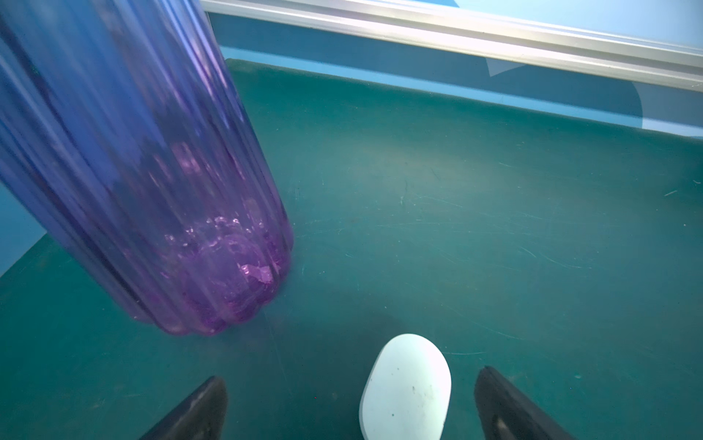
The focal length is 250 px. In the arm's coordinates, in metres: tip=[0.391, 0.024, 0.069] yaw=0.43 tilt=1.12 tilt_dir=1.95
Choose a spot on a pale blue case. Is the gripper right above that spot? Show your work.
Pale blue case: pixel (407, 389)
Where the gripper would land: (337, 398)
Offset right in the image ≈ 0.034 m
Offset up in the image ≈ 0.001 m
Image right, in the arm's axes = (cos(yaw), sin(yaw)) = (cos(0.43), sin(0.43)) = (0.909, 0.417)
Image up, in the arm's axes = (-sin(yaw), cos(yaw)) = (-0.417, 0.909)
Move = offset right × image right + offset up × image up = 0.034 × (0.909, 0.417) + 0.001 × (-0.417, 0.909) = (0.030, 0.015) m
New position = tip + move = (0.391, 0.024) + (0.030, 0.015) = (0.421, 0.039) m
Distance to move = √(0.030² + 0.015²) = 0.034 m
Lined up (within 0.02 m)? 0.034 ≥ 0.02, so no
